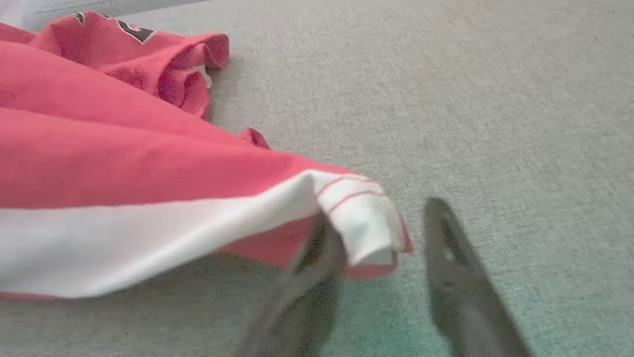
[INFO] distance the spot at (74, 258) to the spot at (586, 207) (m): 0.178
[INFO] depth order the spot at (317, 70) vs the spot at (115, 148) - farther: spot at (317, 70)
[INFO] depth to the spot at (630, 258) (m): 0.139
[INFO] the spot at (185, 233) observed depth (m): 0.123
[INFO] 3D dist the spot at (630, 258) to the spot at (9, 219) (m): 0.203
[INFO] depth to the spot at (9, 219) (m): 0.137
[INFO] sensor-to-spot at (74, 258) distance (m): 0.134
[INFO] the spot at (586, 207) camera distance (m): 0.156
